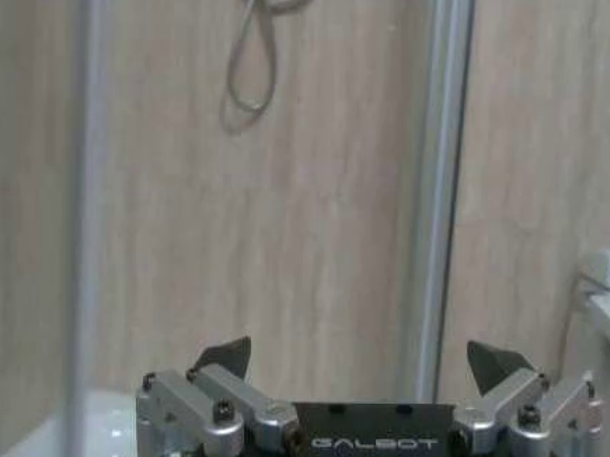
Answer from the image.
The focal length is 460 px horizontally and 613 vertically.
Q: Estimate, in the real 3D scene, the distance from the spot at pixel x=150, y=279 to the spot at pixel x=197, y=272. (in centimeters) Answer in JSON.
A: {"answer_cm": 12.4}
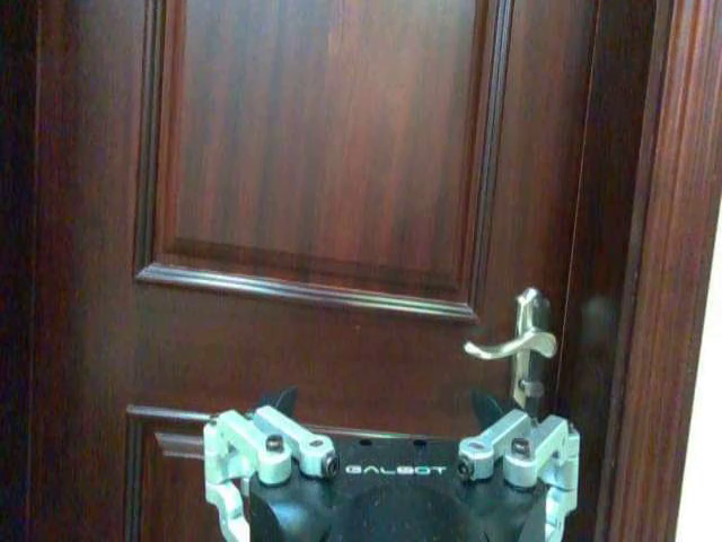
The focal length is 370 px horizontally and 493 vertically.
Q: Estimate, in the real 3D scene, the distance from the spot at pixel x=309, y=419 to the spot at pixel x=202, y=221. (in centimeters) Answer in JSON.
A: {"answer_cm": 25.5}
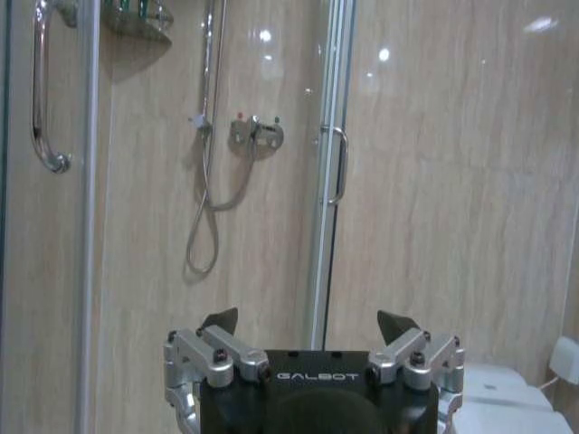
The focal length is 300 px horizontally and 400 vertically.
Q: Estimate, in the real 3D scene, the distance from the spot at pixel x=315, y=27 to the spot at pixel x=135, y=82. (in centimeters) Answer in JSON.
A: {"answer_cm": 73.7}
